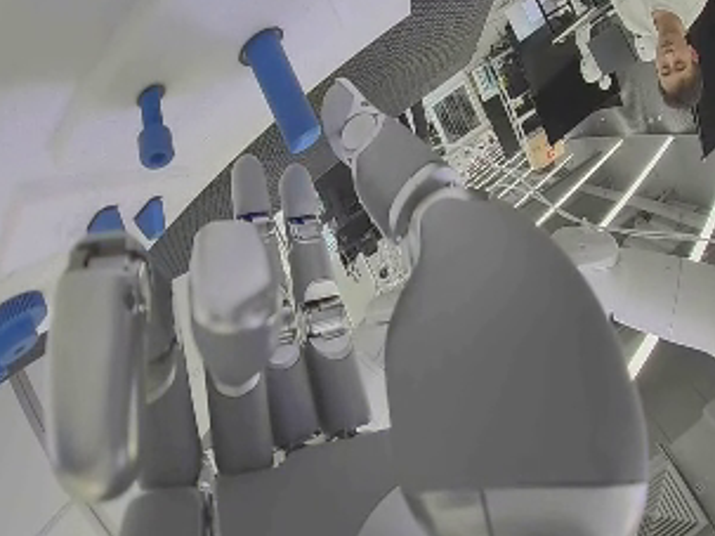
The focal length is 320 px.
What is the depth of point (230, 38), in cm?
11.2
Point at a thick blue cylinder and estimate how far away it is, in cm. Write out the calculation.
Location: (265, 53)
Edge pixels: (256, 36), (310, 144)
Size in pixels = sqrt((310 - 256)**2 + (144 - 36)**2) = 121 px
Physical size ~ 4.7 cm
Distance from the camera = focal length * physical size / size in pixels = 320 * 4.7 / 121 = 12.4 cm
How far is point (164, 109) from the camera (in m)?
0.117
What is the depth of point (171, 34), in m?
0.086
